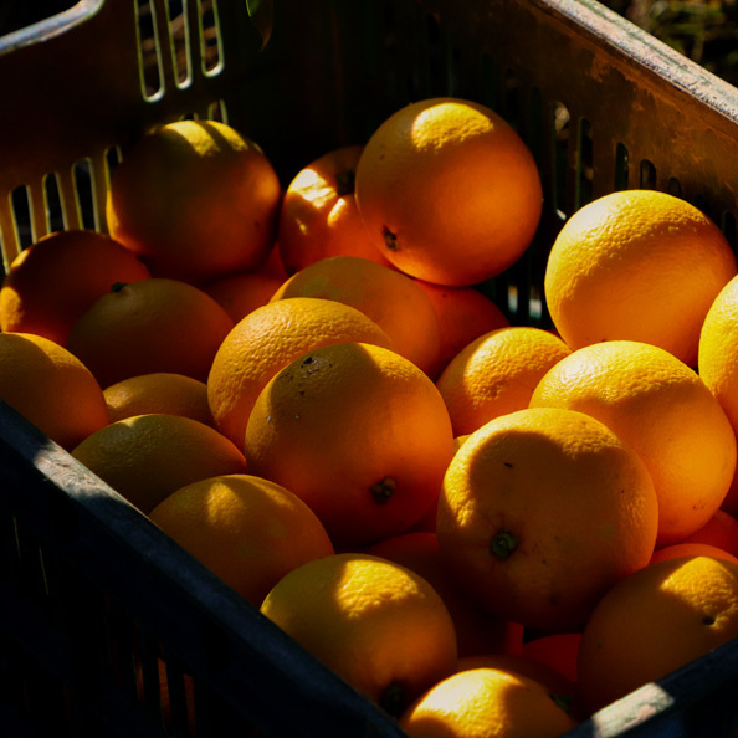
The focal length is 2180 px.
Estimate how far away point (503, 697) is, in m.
0.69
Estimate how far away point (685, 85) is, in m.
0.88
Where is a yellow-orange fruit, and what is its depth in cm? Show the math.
Location: (449, 190)
Endpoints: (387, 118), (511, 262)
Span in pixels = sqrt((511 - 387)**2 + (262 - 118)**2) = 190 px
Actual span ~ 8.0 cm
Distance = focal length * actual span / span in pixels = 2180 * 8.0 / 190 = 91.8 cm
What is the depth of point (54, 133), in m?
0.98
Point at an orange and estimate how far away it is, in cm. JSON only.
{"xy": [676, 630], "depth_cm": 72.5}
